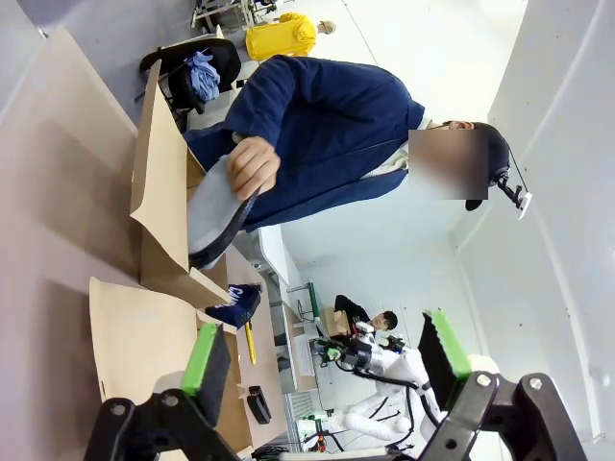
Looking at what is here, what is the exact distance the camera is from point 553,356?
2317 millimetres

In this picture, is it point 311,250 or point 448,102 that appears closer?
point 448,102

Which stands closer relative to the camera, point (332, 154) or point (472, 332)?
point (332, 154)

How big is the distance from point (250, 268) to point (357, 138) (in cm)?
58.7

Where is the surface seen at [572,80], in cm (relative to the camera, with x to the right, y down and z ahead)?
(189.6, -111.3, 179.1)

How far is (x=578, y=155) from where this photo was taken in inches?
75.36

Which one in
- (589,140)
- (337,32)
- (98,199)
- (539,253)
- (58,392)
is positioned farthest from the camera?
(337,32)

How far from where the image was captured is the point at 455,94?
3.240 metres

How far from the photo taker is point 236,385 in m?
0.608

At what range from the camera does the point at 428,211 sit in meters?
3.717

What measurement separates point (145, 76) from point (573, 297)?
361.4 centimetres

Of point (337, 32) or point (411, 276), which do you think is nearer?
point (337, 32)

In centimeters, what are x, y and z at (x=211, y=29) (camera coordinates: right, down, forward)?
(-107.0, -231.5, 333.6)

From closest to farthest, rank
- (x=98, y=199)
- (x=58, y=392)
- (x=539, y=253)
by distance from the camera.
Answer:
(x=58, y=392)
(x=98, y=199)
(x=539, y=253)

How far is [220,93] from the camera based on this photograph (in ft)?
8.549

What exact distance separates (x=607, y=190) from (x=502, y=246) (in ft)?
5.228

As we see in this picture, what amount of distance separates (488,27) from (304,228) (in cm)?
294.4

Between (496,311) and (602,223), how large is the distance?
1845 mm

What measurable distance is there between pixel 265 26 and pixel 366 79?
244.8 centimetres

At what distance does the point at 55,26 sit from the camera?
3.704 feet

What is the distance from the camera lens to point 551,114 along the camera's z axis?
214.0 cm

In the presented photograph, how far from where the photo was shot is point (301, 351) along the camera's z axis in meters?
2.628

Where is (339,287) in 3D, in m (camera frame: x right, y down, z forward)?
(0.378, 0.608, 4.029)
